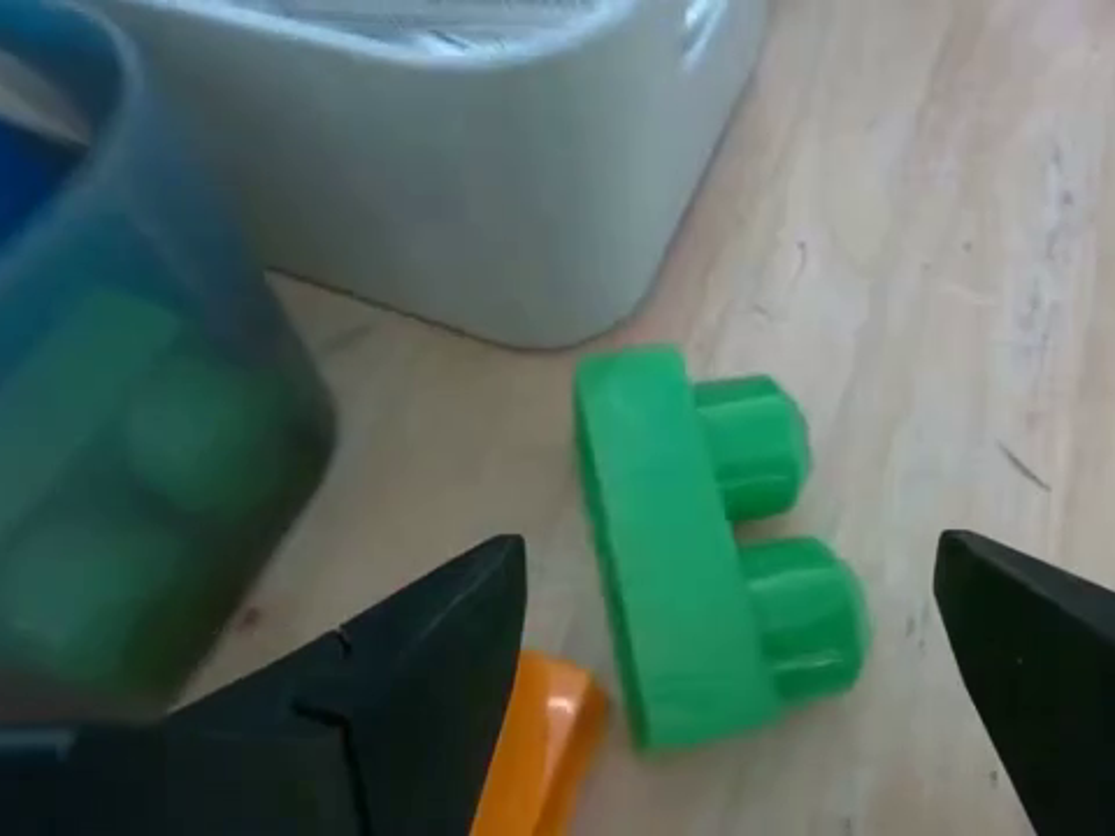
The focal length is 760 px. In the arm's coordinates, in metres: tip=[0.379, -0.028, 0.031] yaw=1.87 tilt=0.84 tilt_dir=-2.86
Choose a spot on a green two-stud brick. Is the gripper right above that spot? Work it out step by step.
Green two-stud brick: pixel (698, 546)
Where the gripper would land: (722, 572)
Error right in the picture ≈ -0.004 m
Error up in the picture ≈ 0.004 m
Picture right, in the arm's axes = (cos(yaw), sin(yaw)) = (cos(1.87), sin(1.87)) = (-0.295, 0.956)
Picture up, in the arm's axes = (-sin(yaw), cos(yaw)) = (-0.956, -0.295)
Move = error right × picture right + error up × picture up = -0.004 × (-0.295, 0.956) + 0.004 × (-0.956, -0.295) = (-0.003, -0.005) m
Target = tip + move = (0.379, -0.028) + (-0.003, -0.005) = (0.376, -0.033) m
Length of the move = √((-0.003)² + (-0.005)²) = 0.006 m
Lined up (within 0.02 m)? 0.006 < 0.02, so yes
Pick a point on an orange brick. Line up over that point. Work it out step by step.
Orange brick: pixel (540, 725)
Where the gripper would land: (722, 572)
Error right in the picture ≈ -0.028 m
Error up in the picture ≈ -0.021 m
Picture right, in the arm's axes = (cos(yaw), sin(yaw)) = (cos(1.87), sin(1.87)) = (-0.295, 0.956)
Picture up, in the arm's axes = (-sin(yaw), cos(yaw)) = (-0.956, -0.295)
Move = error right × picture right + error up × picture up = -0.028 × (-0.295, 0.956) + (-0.021) × (-0.956, -0.295) = (0.028, -0.021) m
Target = tip + move = (0.379, -0.028) + (0.028, -0.021) = (0.407, -0.049) m
Length of the move = √(0.028² + (-0.021)²) = 0.035 m
Lined up before moving (within 0.02 m)? 0.035 ≥ 0.02, so no
